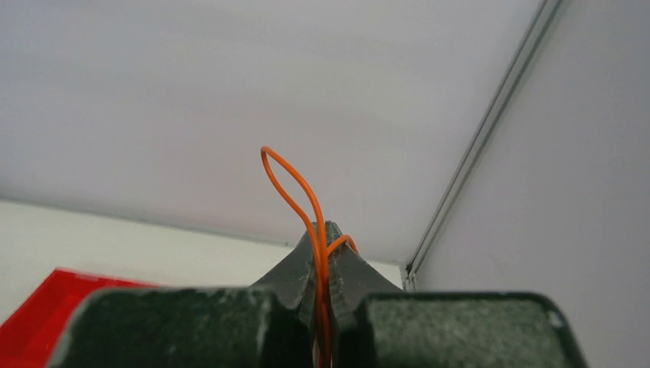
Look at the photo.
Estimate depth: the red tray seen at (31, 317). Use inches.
Roughly 24.0 in.
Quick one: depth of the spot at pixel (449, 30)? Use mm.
Roughly 605 mm.
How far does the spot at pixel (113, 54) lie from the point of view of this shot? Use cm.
Roughly 64.2 cm.
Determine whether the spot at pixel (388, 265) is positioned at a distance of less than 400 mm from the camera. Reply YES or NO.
NO.
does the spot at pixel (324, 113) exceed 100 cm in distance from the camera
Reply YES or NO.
NO.
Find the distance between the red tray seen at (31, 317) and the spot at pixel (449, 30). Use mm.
Roughly 939 mm.
